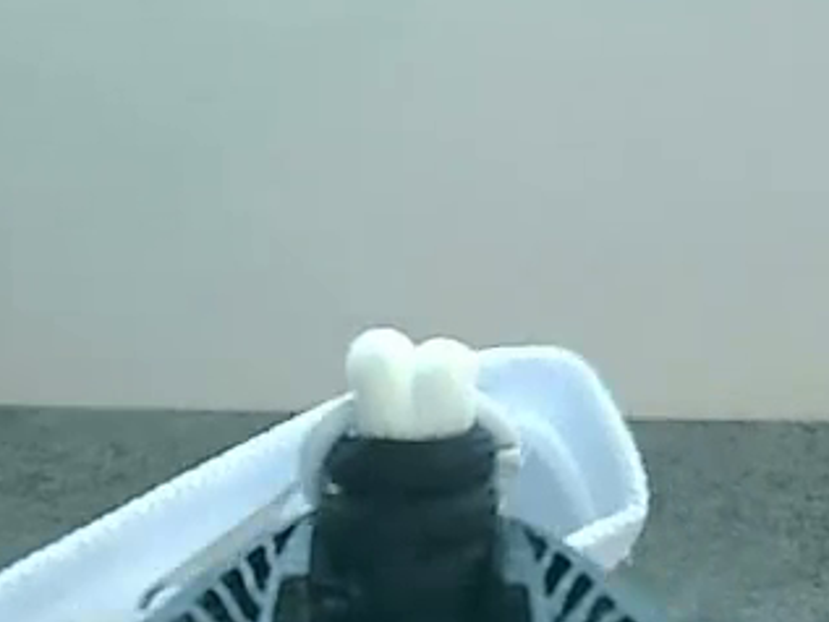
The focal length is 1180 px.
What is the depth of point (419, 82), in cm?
47.5
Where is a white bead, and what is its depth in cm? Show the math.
Pixel: (398, 380)
Edges: (349, 384), (477, 384)
Apparent size = 477 - 349 = 128 px
Physical size ≈ 1.2 cm
Distance from the camera = focal length × physical size / apparent size = 1180 × 1.2 / 128 = 11.1 cm
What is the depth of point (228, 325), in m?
0.528
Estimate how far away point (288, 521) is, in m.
0.120
